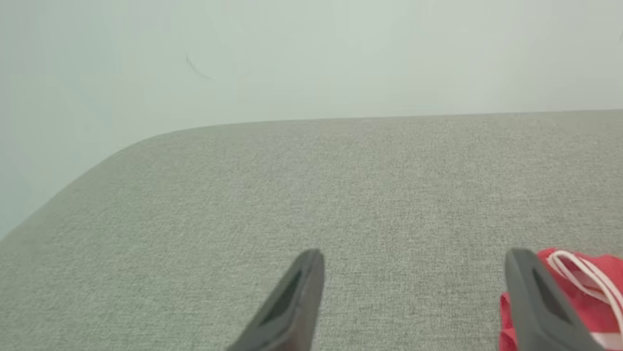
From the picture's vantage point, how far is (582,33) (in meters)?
0.531

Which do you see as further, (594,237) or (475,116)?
(475,116)

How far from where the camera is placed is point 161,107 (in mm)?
721

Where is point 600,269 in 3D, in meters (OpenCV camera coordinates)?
(0.126, 0.039, 0.174)

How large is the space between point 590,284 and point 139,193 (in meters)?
0.334

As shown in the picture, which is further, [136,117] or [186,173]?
[136,117]

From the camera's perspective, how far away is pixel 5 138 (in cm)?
80.9

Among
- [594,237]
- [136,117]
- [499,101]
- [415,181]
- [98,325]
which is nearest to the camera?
[594,237]

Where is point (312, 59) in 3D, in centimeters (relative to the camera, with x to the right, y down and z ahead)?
(0.6, -15.1, 63.5)

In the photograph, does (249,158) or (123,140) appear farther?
(123,140)

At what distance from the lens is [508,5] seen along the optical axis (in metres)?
0.544

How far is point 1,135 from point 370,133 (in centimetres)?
65.9

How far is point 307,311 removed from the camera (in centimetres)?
8.9

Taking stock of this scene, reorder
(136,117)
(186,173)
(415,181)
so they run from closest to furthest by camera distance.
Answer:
1. (415,181)
2. (186,173)
3. (136,117)

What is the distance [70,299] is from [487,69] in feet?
1.705

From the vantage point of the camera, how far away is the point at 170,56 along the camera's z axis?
2.239 feet

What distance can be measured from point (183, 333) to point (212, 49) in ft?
1.647

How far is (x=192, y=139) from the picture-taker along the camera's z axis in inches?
19.08

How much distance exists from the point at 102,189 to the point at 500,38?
47.1 centimetres

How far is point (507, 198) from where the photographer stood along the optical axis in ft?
0.878

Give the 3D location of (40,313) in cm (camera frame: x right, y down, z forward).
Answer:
(-14.9, 7.7, 27.1)

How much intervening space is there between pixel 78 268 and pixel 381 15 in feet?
1.473

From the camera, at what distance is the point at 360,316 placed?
0.210 meters
